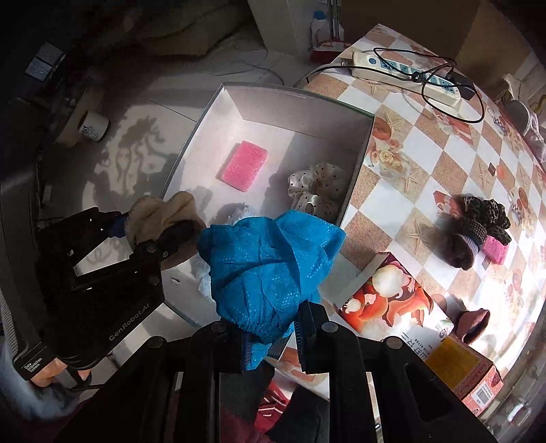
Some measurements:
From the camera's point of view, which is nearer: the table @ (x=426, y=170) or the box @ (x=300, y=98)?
The box.
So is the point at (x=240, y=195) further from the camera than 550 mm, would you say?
No.
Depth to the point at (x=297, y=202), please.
254 mm.
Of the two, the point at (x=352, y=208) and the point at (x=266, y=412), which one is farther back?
The point at (x=266, y=412).
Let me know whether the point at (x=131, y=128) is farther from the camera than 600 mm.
Yes.
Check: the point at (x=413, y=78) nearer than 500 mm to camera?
Yes.
